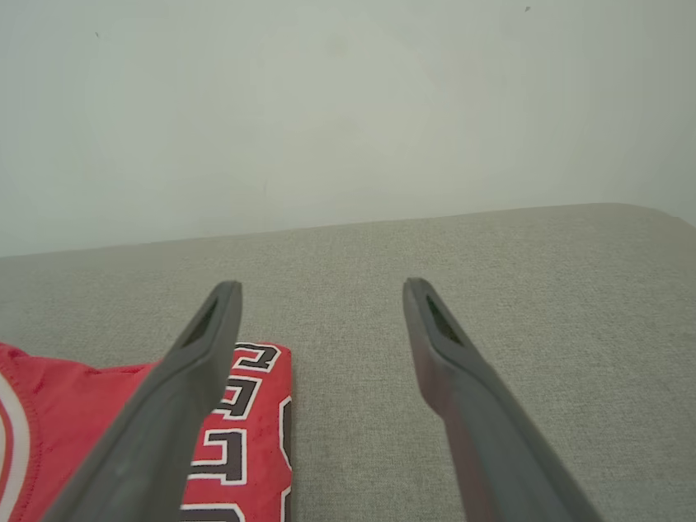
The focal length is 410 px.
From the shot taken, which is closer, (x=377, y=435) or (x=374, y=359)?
(x=377, y=435)

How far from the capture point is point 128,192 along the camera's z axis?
651mm

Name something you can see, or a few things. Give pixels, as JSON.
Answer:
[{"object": "garment", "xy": [97, 430]}]

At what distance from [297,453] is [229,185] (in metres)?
0.499

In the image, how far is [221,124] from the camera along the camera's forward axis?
59.4 centimetres

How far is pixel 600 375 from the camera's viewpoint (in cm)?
25.0

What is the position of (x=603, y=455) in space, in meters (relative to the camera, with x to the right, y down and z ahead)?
(0.133, 0.101, 0.206)

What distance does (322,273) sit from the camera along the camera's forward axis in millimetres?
378

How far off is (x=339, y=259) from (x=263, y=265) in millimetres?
77

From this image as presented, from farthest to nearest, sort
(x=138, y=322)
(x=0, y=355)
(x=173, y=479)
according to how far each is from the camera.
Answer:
(x=138, y=322) → (x=0, y=355) → (x=173, y=479)

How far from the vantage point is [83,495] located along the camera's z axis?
54 mm

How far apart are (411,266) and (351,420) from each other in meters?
0.175

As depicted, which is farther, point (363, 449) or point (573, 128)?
point (573, 128)

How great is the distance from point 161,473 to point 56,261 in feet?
1.717

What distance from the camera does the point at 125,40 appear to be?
54.5cm

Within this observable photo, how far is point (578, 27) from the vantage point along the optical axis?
52.1cm

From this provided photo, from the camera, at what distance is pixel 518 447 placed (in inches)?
2.47

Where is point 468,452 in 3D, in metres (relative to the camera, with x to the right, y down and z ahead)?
(0.021, 0.033, 0.068)
